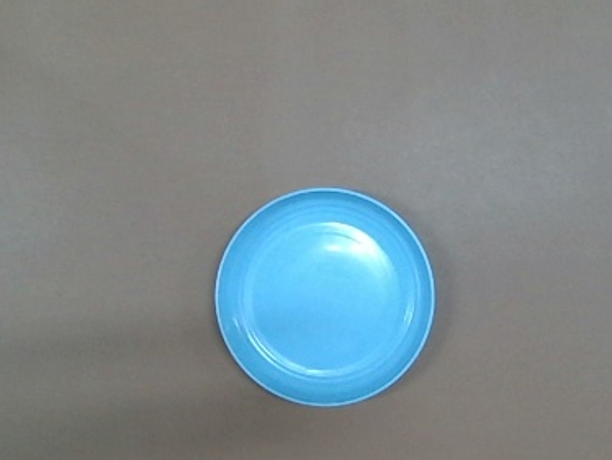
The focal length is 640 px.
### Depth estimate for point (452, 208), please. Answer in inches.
Its depth is about 22.9 in.

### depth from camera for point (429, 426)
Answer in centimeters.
Roughly 58.1 cm.

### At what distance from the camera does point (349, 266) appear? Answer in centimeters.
The camera is 58.3 cm from point (349, 266).

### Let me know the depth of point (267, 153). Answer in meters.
0.598 m from the camera.

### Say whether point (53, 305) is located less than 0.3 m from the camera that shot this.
no

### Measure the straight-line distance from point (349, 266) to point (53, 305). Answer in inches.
I'd say 11.1 in.

